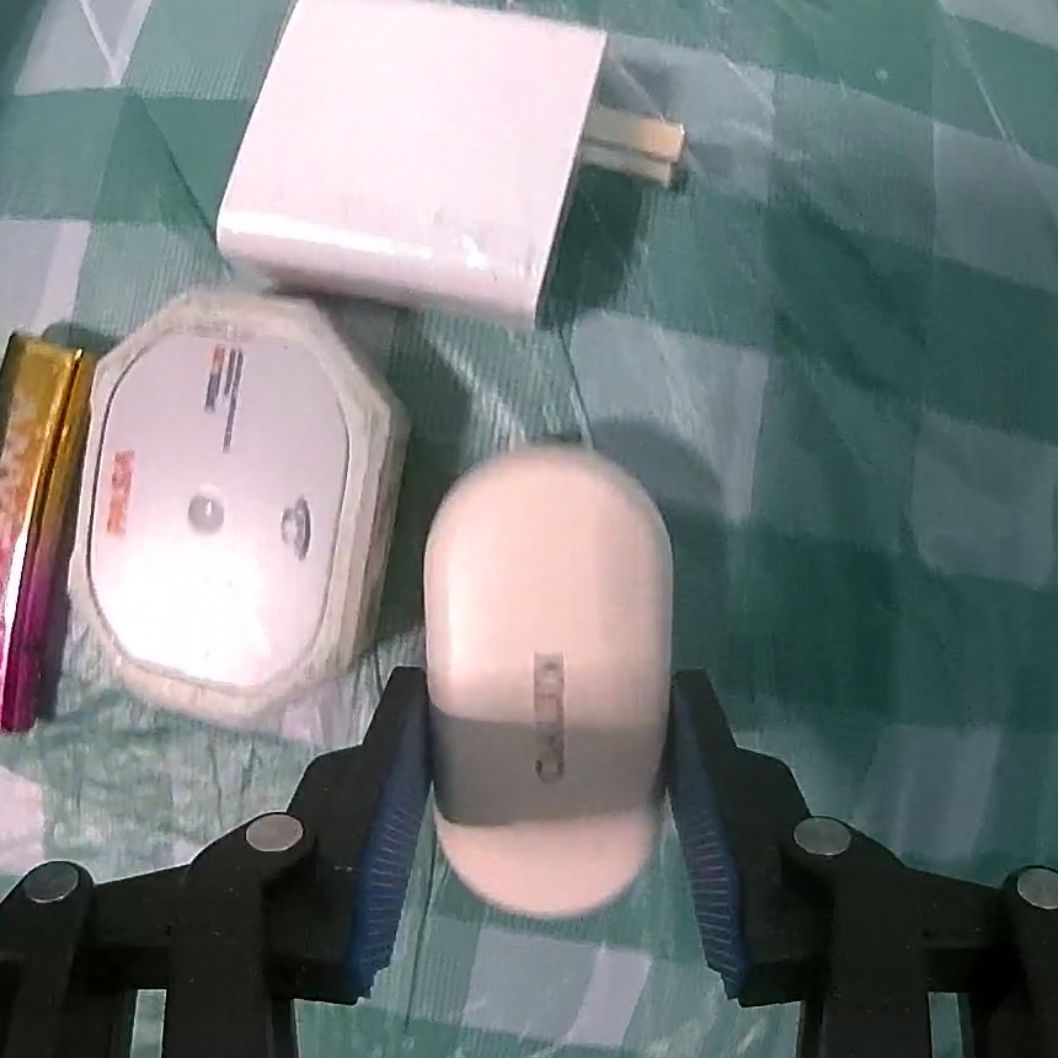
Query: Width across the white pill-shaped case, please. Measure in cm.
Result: 3 cm.
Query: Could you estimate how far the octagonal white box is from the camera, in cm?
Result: 11 cm.
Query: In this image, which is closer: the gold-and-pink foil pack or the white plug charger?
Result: The white plug charger.
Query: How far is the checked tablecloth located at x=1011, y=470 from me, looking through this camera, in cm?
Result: 13 cm.
